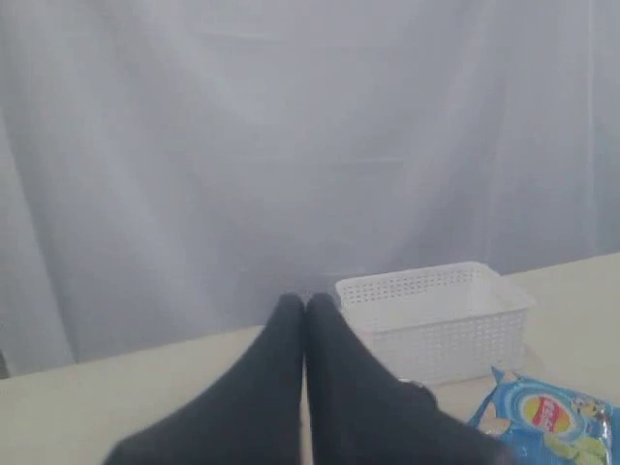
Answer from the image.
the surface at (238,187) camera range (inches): 37.7
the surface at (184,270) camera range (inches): 38.3
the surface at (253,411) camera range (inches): 2.6
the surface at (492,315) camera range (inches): 21.2
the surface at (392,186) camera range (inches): 40.1
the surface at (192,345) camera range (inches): 27.8
